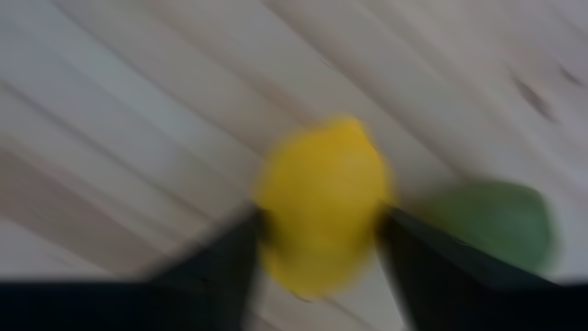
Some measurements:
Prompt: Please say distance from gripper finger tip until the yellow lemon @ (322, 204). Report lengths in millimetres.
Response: about 17 millimetres

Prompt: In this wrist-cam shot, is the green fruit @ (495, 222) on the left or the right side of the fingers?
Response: right

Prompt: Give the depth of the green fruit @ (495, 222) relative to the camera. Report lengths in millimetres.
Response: about 102 millimetres

